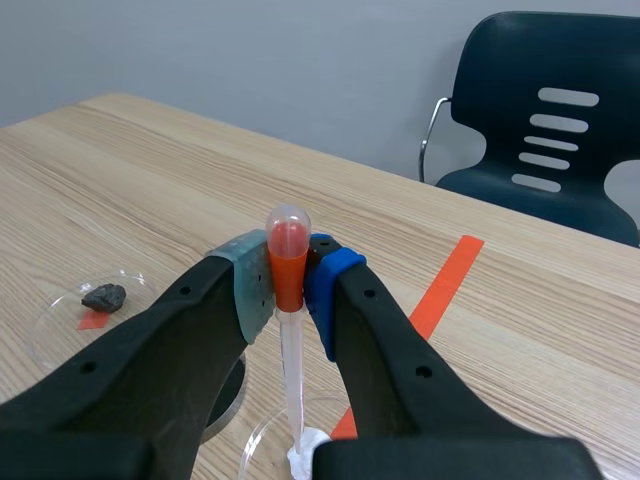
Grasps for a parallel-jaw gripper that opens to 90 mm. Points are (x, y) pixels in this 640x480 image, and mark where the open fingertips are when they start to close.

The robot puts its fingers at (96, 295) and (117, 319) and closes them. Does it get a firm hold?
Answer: Yes

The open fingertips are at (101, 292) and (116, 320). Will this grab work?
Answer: Yes

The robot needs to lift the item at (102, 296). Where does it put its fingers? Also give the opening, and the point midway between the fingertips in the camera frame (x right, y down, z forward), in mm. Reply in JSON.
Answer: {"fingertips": [[96, 284], [107, 336]], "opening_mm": 61, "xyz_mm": [-176, 55, 303]}

